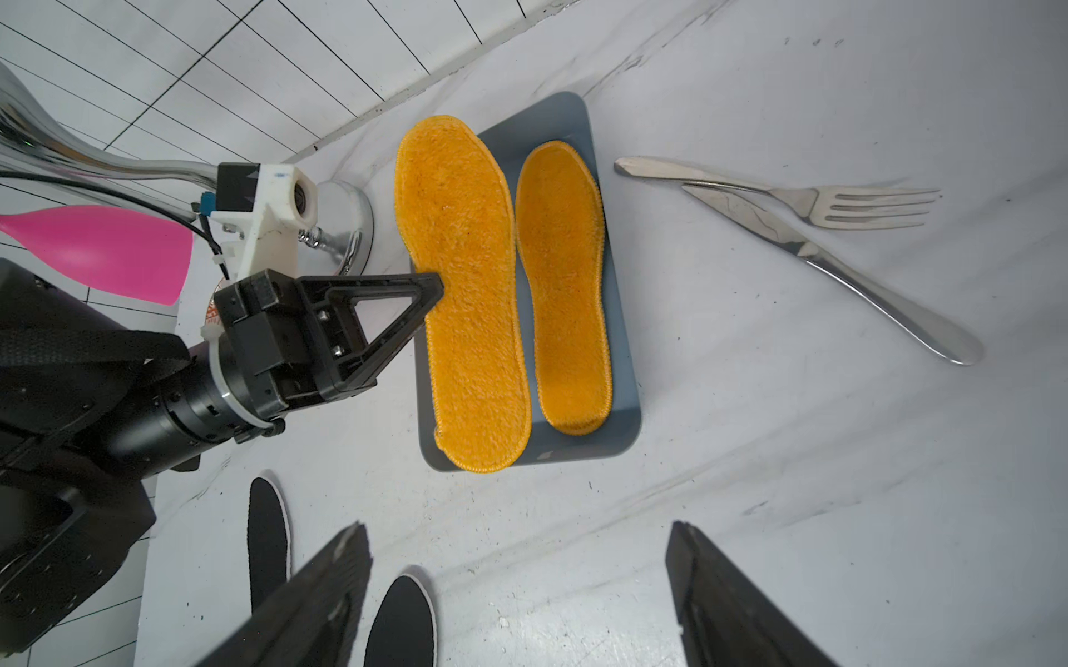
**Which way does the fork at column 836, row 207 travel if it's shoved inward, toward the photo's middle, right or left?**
Left.

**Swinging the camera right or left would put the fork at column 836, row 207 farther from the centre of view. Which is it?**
Left.

